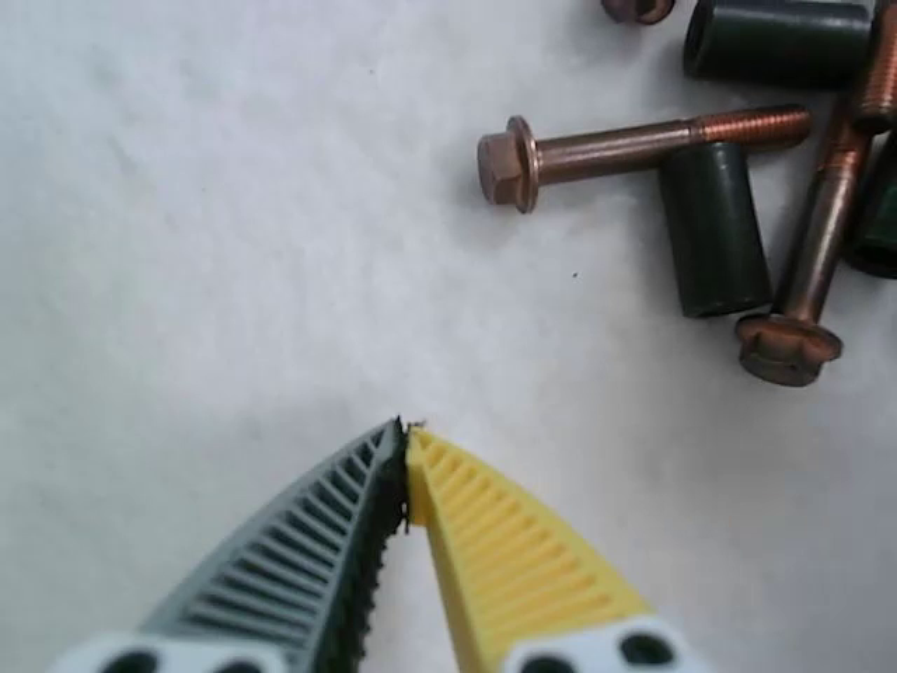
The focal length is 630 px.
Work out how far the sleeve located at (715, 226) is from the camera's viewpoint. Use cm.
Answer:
around 14.8 centimetres
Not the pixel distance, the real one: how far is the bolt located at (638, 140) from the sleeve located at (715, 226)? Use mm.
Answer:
around 28 millimetres
